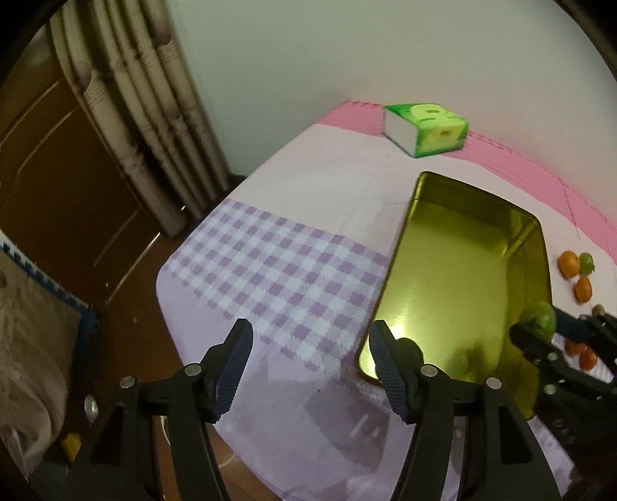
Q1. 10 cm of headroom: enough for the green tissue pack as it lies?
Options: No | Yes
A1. Yes

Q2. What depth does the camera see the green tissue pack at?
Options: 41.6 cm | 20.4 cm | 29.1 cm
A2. 29.1 cm

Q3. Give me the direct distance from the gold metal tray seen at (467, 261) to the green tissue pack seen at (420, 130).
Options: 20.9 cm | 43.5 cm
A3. 20.9 cm

